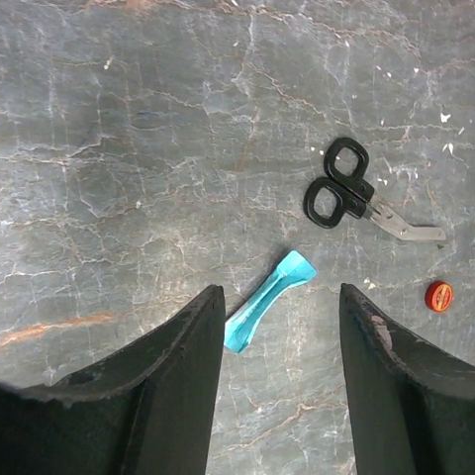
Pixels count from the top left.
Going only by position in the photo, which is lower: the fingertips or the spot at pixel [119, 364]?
The spot at pixel [119, 364]
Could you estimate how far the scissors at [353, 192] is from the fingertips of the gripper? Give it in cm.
Approximately 16.3 centimeters
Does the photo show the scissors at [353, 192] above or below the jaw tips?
Above
